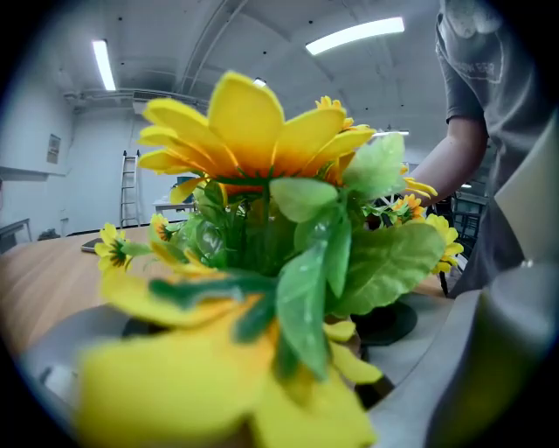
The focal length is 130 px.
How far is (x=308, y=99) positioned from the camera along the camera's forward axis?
3.052 metres

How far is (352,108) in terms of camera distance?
10.245 feet

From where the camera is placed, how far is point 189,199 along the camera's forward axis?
1.334 m

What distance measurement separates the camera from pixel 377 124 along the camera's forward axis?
342.7cm

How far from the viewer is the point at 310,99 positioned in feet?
9.967

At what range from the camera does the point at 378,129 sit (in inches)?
143.85
